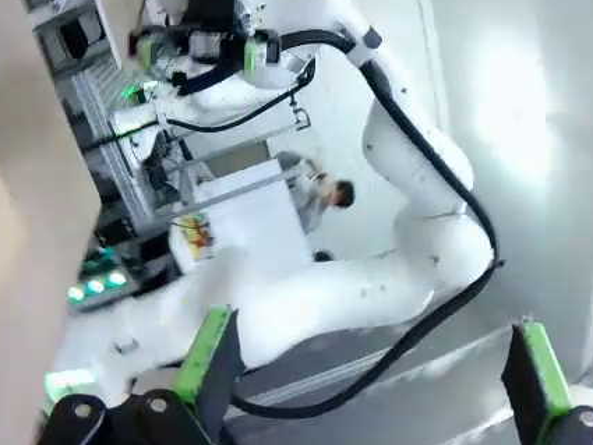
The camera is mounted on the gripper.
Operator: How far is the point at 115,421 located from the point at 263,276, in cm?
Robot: 62.4
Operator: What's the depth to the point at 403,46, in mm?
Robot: 2979
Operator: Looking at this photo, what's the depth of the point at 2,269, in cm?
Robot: 30.7
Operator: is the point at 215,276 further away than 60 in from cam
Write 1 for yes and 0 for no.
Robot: 0
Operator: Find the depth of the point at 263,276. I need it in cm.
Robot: 72.6
